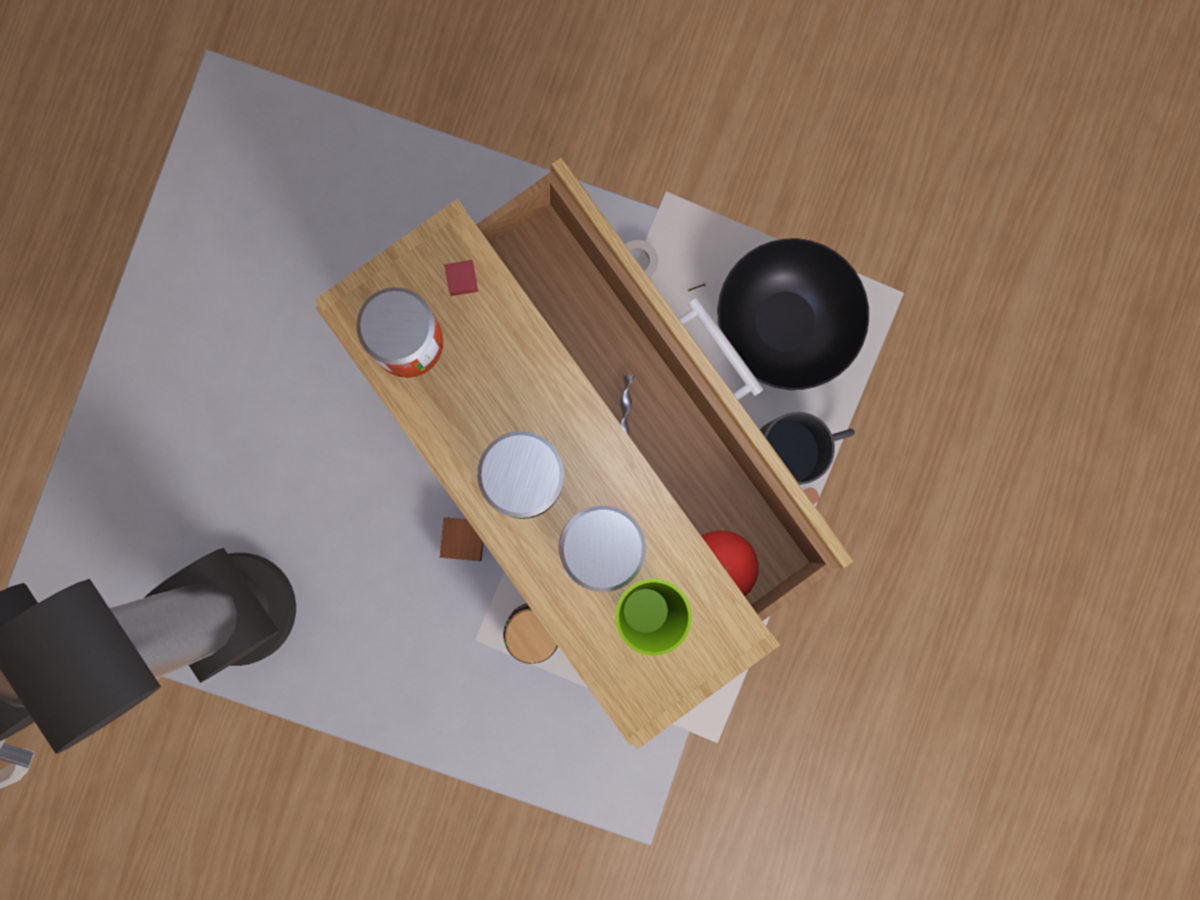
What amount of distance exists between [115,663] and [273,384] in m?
0.69

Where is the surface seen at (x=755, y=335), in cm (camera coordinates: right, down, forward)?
(20.1, -14.8, 205.2)

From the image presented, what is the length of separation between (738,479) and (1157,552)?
1653 millimetres

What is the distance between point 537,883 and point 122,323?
1.39 metres

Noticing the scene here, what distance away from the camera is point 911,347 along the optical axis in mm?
2984

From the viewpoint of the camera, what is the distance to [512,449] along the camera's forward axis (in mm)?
1350

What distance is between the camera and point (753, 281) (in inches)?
80.47

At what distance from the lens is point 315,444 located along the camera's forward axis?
203.3 centimetres

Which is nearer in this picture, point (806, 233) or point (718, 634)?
point (718, 634)

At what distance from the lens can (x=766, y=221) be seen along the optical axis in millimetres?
2988

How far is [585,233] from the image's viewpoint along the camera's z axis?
1521mm

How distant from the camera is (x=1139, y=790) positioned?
2.95 m

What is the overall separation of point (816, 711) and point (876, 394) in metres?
0.60

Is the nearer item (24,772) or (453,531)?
(24,772)

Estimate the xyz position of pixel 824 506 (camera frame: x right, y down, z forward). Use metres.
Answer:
(0.419, 0.105, 2.963)

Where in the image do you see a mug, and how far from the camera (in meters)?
(803, 444), 2.048 meters

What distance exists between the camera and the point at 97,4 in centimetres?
297.0

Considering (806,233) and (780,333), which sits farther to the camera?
(806,233)
